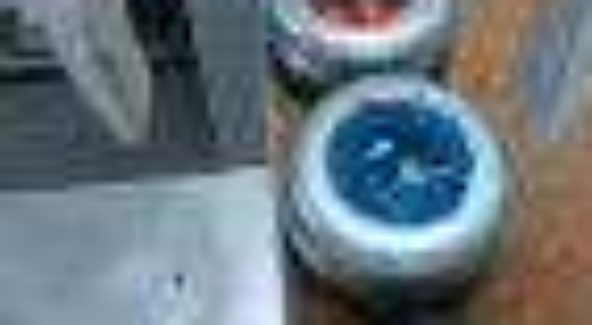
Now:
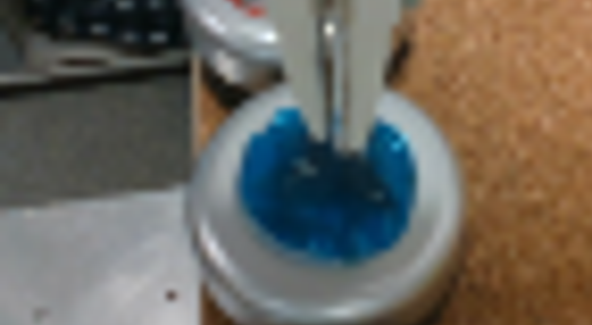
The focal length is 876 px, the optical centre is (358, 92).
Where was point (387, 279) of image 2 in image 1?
[450, 241]
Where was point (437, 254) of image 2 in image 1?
[489, 222]
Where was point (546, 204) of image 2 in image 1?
[568, 187]
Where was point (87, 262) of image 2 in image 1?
[99, 243]
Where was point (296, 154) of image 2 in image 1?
[374, 138]
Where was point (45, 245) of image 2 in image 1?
[59, 226]
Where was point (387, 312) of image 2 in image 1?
[449, 268]
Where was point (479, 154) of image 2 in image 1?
[511, 143]
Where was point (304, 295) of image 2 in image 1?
[383, 252]
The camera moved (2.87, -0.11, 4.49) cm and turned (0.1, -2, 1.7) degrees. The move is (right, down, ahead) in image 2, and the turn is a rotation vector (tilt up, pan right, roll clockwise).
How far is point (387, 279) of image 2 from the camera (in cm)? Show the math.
In image 1: (450, 241)
Lens distortion: small
With the camera's turn undone = (450, 241) rotated by (-0.1, 2, -1.7) degrees = (486, 240)
Shift in x = 486 - 387 = 99 px
Pixels from centre = 486 - 358 = 128 px
Depth = (focal length · move right - pixels from centre · move ahead) / shift = (876 · 2.87 - 128 · 4.49) / 99 = (2514.12 - 574.72) / 99 = 1939.4 / 99 = 19.6 cm
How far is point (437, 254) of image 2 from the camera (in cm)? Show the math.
In image 1: (489, 222)
Lens distortion: small
With the camera's turn undone = (489, 222) rotated by (-0.1, 2, -1.7) degrees = (524, 220)
Shift in x = 524 - 437 = 87 px
Pixels from centre = 524 - 358 = 166 px
Depth = (focal length · move right - pixels from centre · move ahead) / shift = (876 · 2.87 - 166 · 4.49) / 87 = (2514.12 - 745.34) / 87 = 1768.78 / 87 = 20.3 cm
